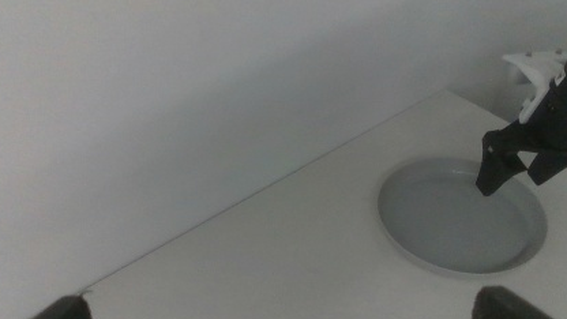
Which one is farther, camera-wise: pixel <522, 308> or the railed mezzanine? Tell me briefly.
No railed mezzanine in view, so I can't say.

Locate the grey bowl and estimate the distance from the camera (centimetres).
<461, 213>, 74.2 cm

